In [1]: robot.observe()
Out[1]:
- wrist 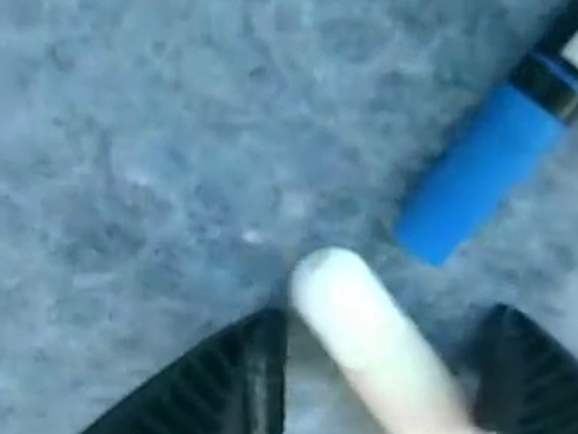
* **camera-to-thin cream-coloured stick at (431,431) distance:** 0.125 m
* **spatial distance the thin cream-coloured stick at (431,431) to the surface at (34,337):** 0.065 m
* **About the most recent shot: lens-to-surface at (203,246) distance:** 0.126 m
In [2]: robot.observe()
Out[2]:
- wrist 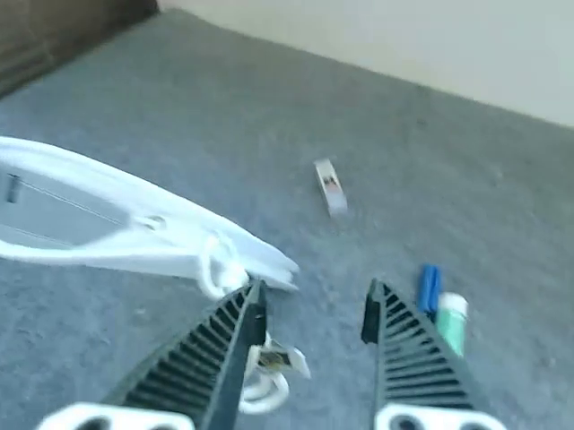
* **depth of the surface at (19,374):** 0.305 m
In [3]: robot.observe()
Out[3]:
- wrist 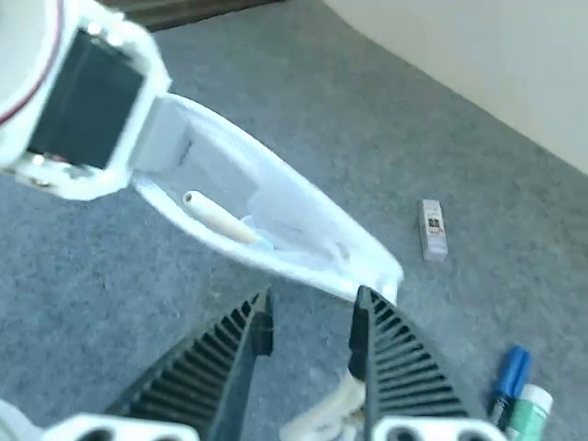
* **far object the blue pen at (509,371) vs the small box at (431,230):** the small box
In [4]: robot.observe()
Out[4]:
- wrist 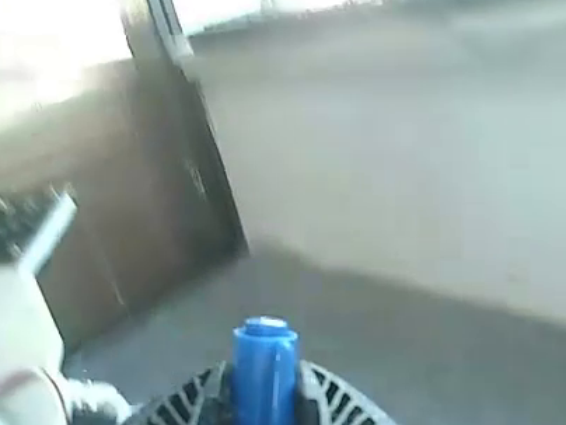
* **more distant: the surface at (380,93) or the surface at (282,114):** the surface at (282,114)
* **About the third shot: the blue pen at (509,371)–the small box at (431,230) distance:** 0.123 m
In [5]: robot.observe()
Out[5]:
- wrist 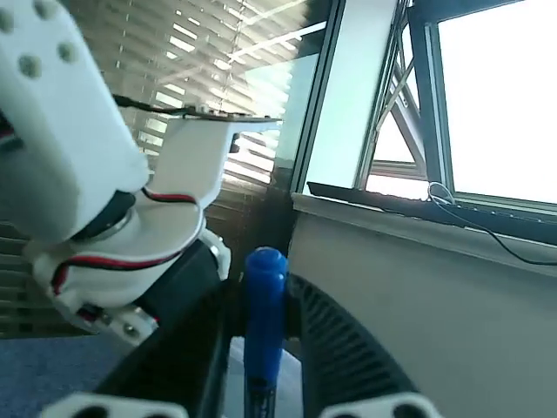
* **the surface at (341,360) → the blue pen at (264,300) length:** 0.037 m
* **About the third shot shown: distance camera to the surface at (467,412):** 0.080 m
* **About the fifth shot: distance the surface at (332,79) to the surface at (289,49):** 0.111 m
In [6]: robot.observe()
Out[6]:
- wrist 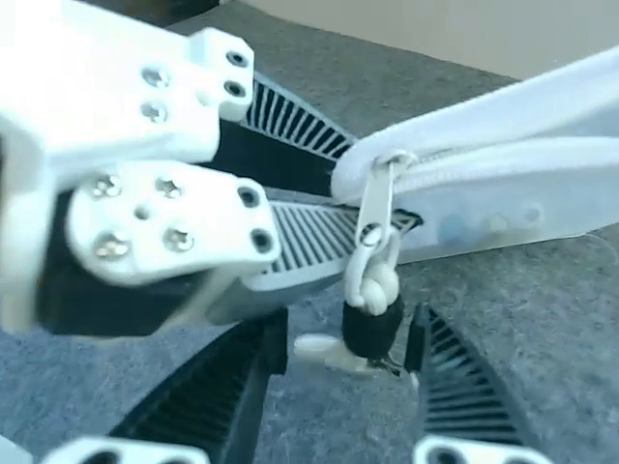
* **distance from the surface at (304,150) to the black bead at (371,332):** 0.067 m
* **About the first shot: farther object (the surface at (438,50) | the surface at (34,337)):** the surface at (34,337)
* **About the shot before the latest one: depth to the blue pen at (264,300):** 0.121 m
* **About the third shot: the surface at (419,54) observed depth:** 0.564 m
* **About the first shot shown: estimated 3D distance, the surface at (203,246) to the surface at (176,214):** 0.006 m
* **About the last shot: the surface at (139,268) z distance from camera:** 0.085 m
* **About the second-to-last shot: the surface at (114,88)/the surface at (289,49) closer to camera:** the surface at (114,88)
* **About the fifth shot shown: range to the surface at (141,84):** 0.631 m
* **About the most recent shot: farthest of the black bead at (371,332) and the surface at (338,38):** the surface at (338,38)
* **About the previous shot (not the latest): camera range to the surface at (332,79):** 0.829 m
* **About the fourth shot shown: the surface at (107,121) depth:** 0.792 m
